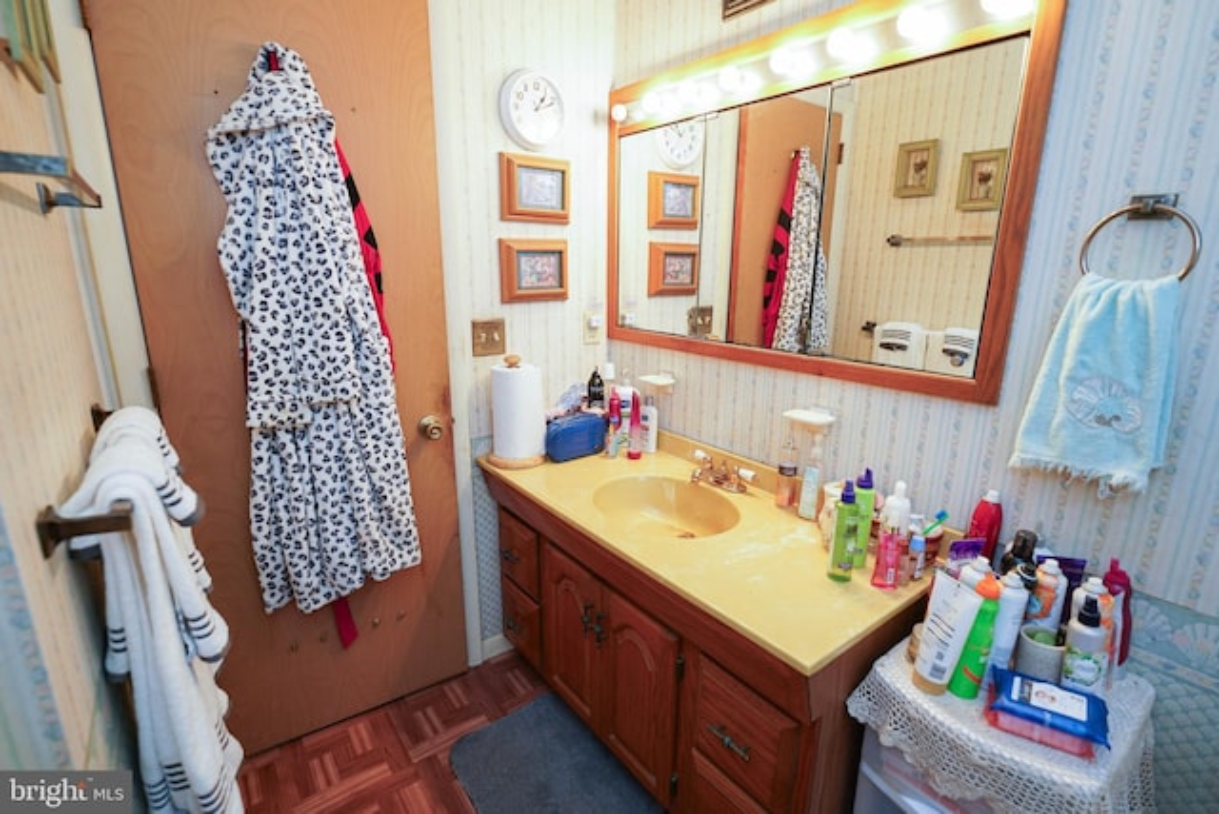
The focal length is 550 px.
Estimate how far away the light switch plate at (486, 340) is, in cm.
189.6
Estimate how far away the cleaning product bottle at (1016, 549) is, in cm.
108.8
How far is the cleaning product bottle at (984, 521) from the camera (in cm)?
116.6
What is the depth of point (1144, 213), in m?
0.94
